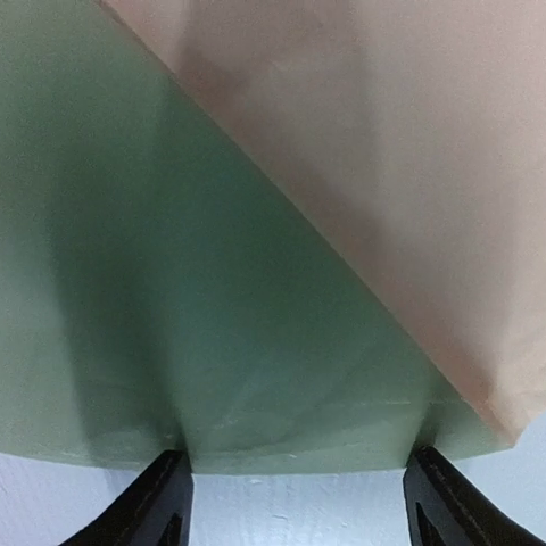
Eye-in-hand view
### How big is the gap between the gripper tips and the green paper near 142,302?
0.060 m, roughly.

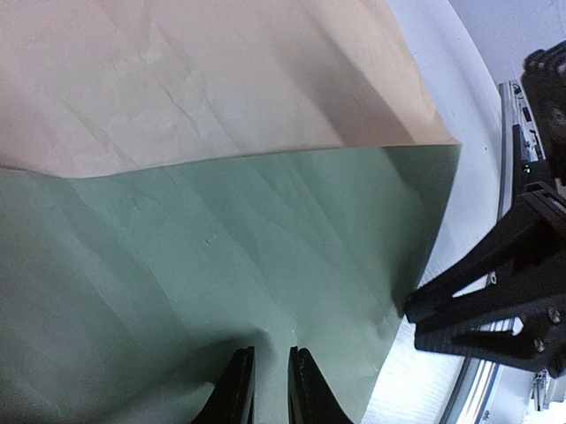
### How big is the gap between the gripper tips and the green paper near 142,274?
0.052 m, roughly.

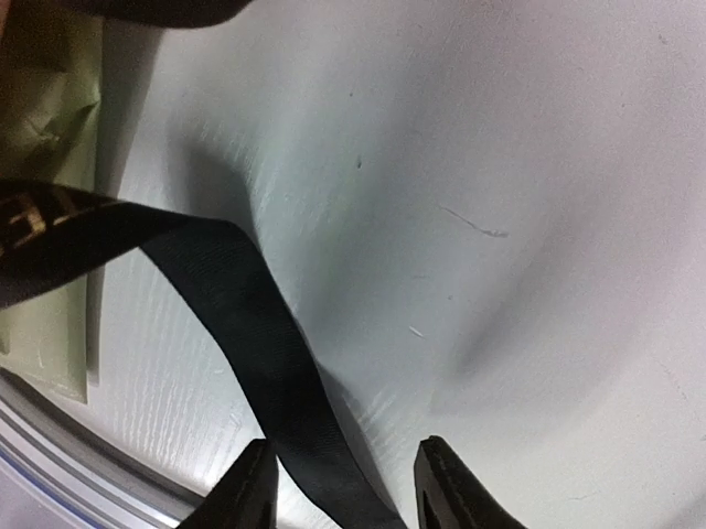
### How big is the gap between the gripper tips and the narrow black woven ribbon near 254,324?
0.045 m, roughly.

